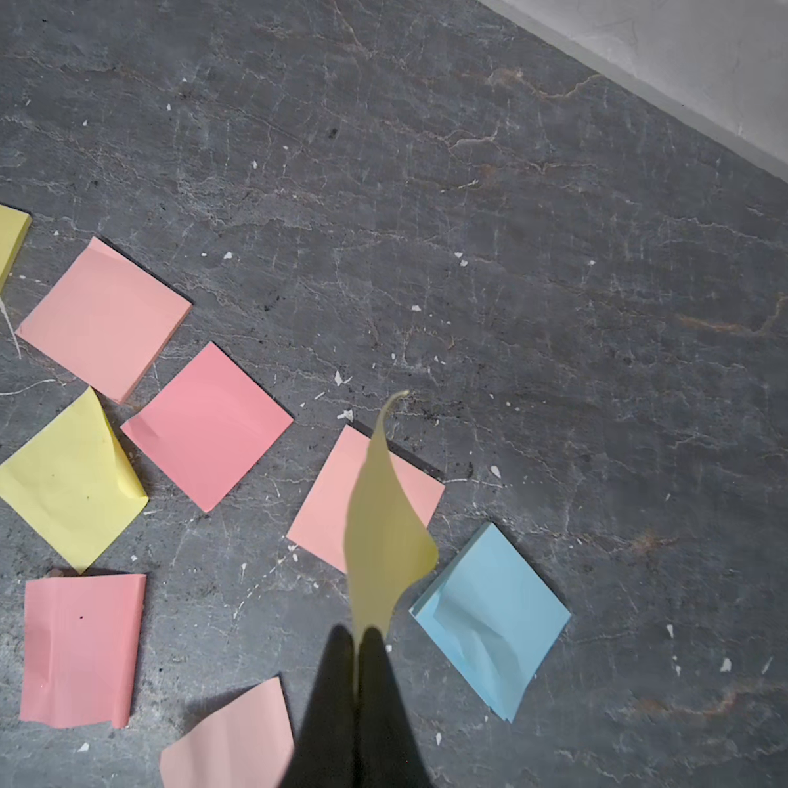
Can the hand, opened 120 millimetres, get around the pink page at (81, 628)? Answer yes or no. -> Yes
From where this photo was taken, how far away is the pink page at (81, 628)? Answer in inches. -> That's 10.1 inches.
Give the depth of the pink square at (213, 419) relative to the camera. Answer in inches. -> Roughly 11.2 inches.
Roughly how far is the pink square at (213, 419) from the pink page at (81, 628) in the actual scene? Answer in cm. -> Estimated: 13.2 centimetres.
